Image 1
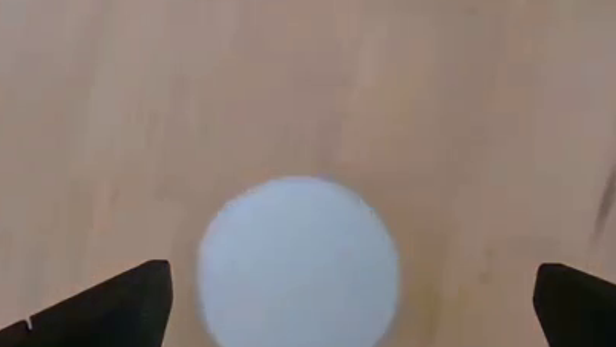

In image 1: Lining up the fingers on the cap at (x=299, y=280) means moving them 0.3 inches left and 0.0 inches up.
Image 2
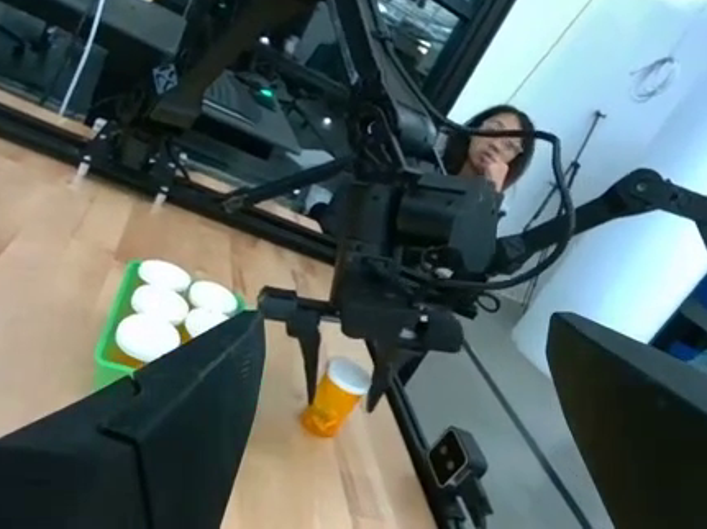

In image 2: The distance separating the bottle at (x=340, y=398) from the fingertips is 15.5 inches.
